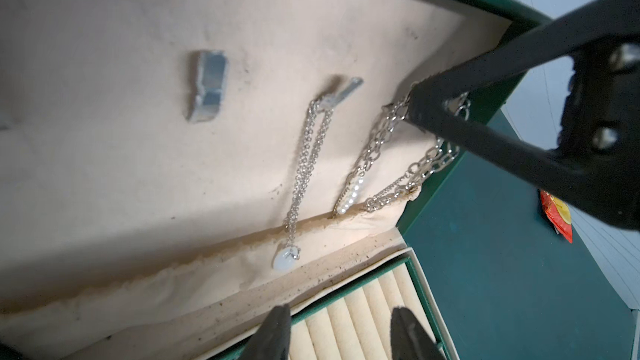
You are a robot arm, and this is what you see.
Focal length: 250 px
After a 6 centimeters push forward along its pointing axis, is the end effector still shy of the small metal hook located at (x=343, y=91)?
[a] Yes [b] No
[b]
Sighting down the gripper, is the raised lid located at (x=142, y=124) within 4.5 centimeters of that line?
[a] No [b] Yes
[a]
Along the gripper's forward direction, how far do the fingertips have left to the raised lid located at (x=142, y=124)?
6 millimeters
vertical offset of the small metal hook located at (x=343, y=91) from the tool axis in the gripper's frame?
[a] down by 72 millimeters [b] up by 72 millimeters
[b]
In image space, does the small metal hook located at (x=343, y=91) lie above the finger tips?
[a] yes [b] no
[a]
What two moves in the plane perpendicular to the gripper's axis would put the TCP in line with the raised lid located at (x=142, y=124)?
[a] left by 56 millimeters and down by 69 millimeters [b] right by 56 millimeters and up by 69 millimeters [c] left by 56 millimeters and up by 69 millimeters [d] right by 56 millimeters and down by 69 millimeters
[c]
